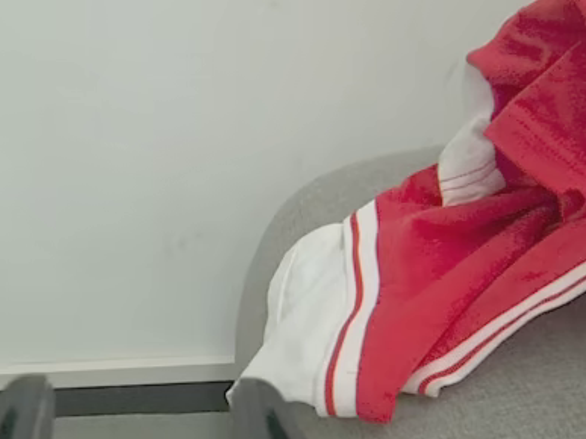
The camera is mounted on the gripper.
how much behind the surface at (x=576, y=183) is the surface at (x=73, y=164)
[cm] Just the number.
33.7
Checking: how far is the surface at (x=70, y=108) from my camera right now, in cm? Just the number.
63.0
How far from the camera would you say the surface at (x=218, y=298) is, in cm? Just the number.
72.8
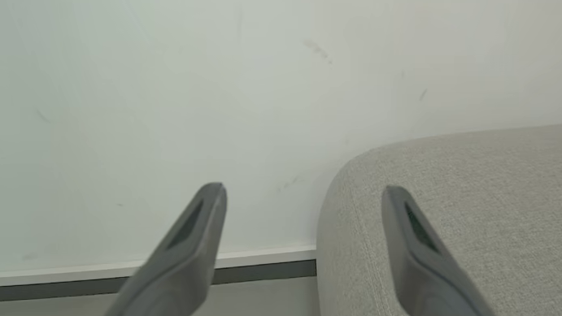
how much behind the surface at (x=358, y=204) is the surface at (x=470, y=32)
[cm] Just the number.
15.8
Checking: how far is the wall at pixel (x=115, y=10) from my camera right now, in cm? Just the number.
56.0
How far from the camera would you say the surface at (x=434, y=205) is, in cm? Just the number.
34.7
